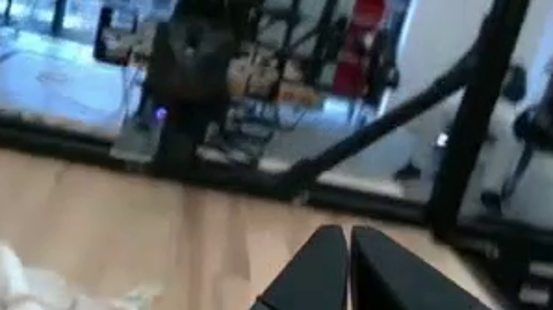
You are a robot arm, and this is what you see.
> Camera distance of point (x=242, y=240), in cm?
66.9 cm, roughly.
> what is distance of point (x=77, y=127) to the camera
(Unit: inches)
About 33.2 in.
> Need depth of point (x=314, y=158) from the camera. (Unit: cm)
82.3 cm or so.
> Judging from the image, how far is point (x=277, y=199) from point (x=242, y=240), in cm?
Just about 15.9 cm.
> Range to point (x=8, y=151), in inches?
Somewhere near 29.7 in.
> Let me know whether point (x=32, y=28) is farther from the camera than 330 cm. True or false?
True.
